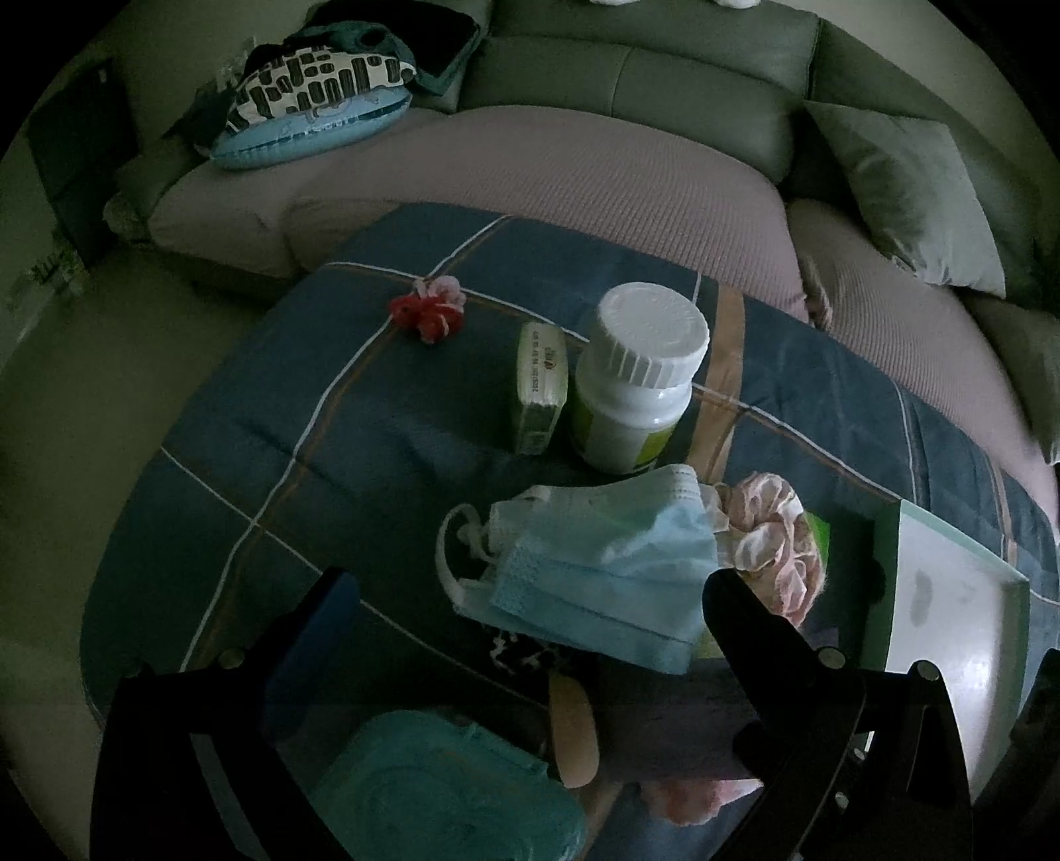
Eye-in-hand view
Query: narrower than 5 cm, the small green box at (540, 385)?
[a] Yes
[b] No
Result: [a] Yes
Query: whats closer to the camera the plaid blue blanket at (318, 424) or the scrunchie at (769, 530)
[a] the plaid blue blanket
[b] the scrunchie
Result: [b] the scrunchie
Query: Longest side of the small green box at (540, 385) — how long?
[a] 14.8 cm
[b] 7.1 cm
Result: [b] 7.1 cm
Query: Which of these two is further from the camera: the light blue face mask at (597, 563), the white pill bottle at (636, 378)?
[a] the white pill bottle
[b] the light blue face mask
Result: [a] the white pill bottle
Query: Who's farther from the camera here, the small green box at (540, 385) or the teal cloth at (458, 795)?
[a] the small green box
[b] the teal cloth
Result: [a] the small green box
